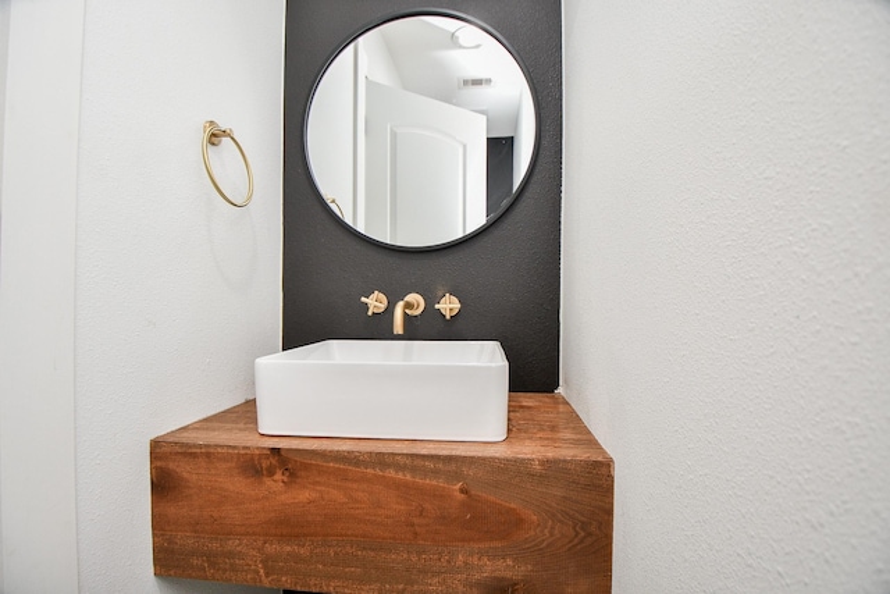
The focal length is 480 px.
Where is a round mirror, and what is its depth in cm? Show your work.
Position in the image: (420, 131)
Endpoints: (353, 228), (490, 34)
Apparent size = sqrt((490 - 353)**2 + (228 - 34)**2) = 237 px
Actual size ~ 64.0 cm
Distance from the camera = focal length * actual size / apparent size = 480 * 64.0 / 237 = 129.6 cm
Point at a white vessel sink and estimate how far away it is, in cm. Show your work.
Position in the image: (384, 391)
Endpoints: (256, 391), (506, 388)
Apparent size = sqrt((506 - 256)**2 + (391 - 388)**2) = 250 px
Actual size ~ 44.8 cm
Distance from the camera = focal length * actual size / apparent size = 480 * 44.8 / 250 = 86.0 cm
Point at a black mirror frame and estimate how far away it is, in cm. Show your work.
Position in the image: (534, 103)
Endpoints: (426, 251), (431, 9)
Apparent size = sqrt((431 - 426)**2 + (251 - 9)**2) = 242 px
Actual size ~ 63.9 cm
Distance from the camera = focal length * actual size / apparent size = 480 * 63.9 / 242 = 126.7 cm
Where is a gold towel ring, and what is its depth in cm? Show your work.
Position in the image: (214, 141)
Endpoints: (209, 120), (244, 205)
Apparent size = sqrt((244 - 209)**2 + (205 - 120)**2) = 92 px
Actual size ~ 19.3 cm
Distance from the camera = focal length * actual size / apparent size = 480 * 19.3 / 92 = 100.7 cm
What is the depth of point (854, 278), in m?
0.40
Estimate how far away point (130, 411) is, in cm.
83.5
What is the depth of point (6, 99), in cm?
71.9
